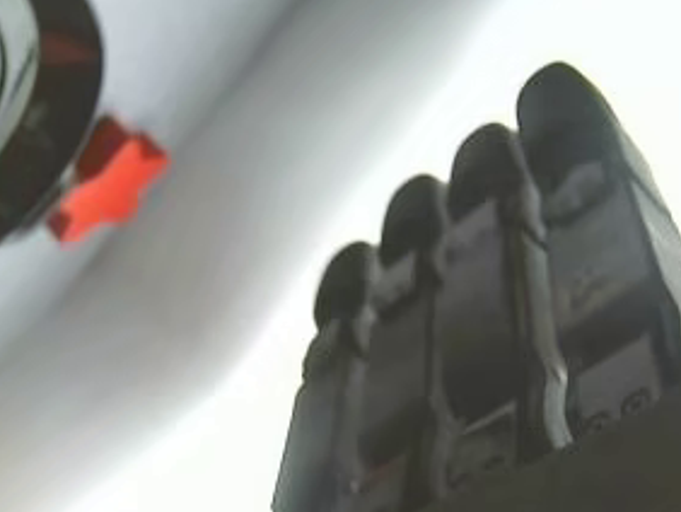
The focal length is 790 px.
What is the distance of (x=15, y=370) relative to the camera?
1.460 feet

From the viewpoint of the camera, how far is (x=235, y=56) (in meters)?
0.384

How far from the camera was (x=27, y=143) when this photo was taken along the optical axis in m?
0.296

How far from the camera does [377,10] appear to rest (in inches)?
15.59

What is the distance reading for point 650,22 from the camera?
0.383 meters

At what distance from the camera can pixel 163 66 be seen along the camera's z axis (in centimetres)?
34.4

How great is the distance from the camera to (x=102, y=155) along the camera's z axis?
33.8cm

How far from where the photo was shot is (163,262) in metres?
0.426
